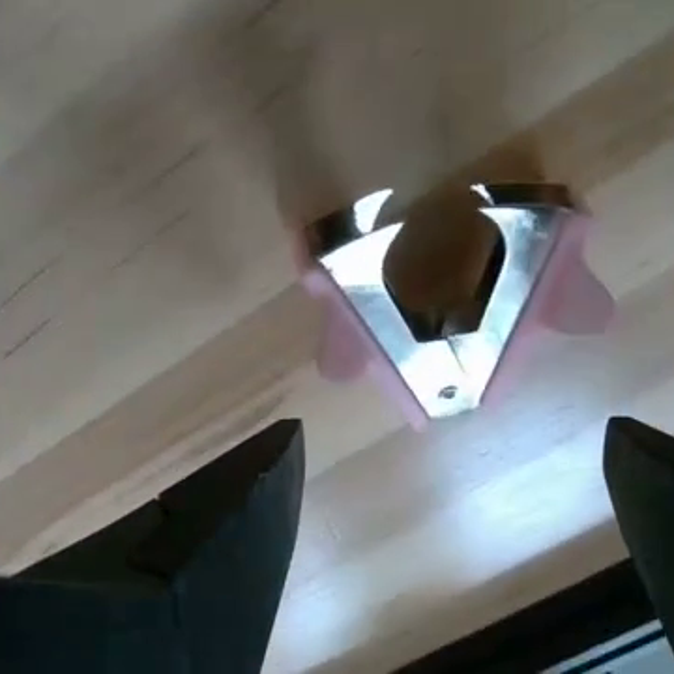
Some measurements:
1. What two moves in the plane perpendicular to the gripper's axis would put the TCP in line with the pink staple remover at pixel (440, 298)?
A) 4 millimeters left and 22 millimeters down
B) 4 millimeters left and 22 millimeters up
B)
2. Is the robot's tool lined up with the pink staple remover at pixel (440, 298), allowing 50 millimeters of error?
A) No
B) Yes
B)
